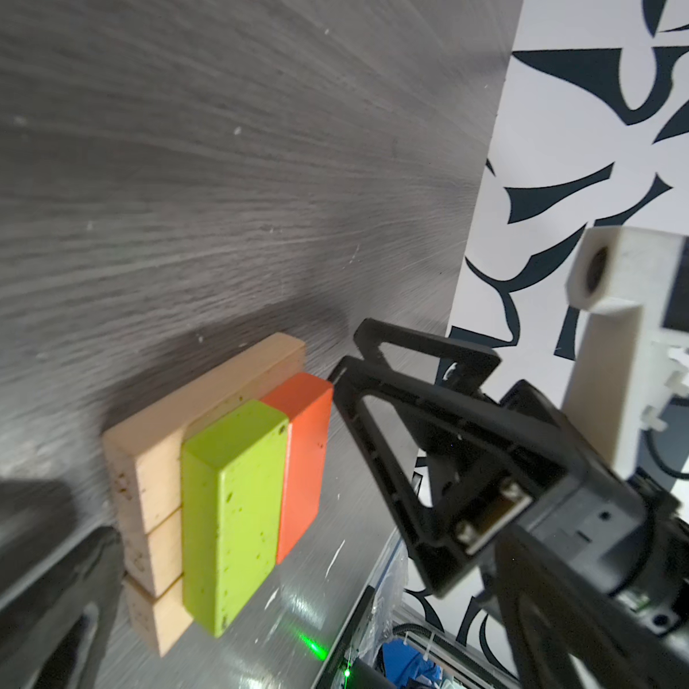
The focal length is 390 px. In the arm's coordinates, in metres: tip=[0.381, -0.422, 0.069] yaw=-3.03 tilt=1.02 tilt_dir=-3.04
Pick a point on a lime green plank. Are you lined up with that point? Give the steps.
Lime green plank: pixel (234, 513)
Spot straight below the gripper: (233, 510)
Gap right in the picture: about 0.001 m
Gap up in the picture: about -0.001 m
Picture right, in the arm's axes = (cos(yaw), sin(yaw)) = (cos(-3.03), sin(-3.03)) = (-0.994, -0.111)
Picture up, in the arm's axes = (-sin(yaw), cos(yaw)) = (0.111, -0.994)
Move = gap right * picture right + gap up * picture up = 0.001 * (-0.994, -0.111) + (-0.001) * (0.111, -0.994) = (-0.001, 0.001) m
New position = tip + move = (0.381, -0.422) + (-0.001, 0.001) = (0.380, -0.421) m
Distance to move = sqrt((-0.001)^2 + 0.001^2) = 0.001 m
Lined up (within 0.02 m)? 0.001 < 0.02, so yes
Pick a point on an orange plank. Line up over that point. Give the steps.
Orange plank: pixel (302, 460)
Spot straight below the gripper: (233, 510)
Gap right in the picture: about 0.034 m
Gap up in the picture: about -0.011 m (measured parallel to the ground, though from here the point appears above the landing spot)
Picture right, in the arm's axes = (cos(yaw), sin(yaw)) = (cos(-3.03), sin(-3.03)) = (-0.994, -0.111)
Picture up, in the arm's axes = (-sin(yaw), cos(yaw)) = (0.111, -0.994)
Move = gap right * picture right + gap up * picture up = 0.034 * (-0.994, -0.111) + (-0.011) * (0.111, -0.994) = (-0.035, 0.007) m
New position = tip + move = (0.381, -0.422) + (-0.035, 0.007) = (0.346, -0.415) m
Distance to move = sqrt((-0.035)^2 + 0.007^2) = 0.036 m
Lined up before the move (within 0.02 m)? 0.036 >= 0.02, so no
